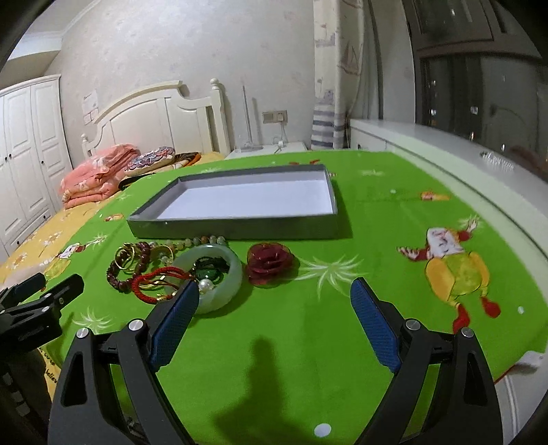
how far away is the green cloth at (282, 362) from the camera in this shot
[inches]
approx. 4.9 in
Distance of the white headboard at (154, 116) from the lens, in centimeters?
approx. 129.0 cm
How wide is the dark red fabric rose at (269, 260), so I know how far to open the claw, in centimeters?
approx. 4.2 cm
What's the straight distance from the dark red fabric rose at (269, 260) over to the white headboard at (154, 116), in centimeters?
approx. 169.4 cm
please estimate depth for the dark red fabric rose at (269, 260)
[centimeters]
approx. 18.6 cm
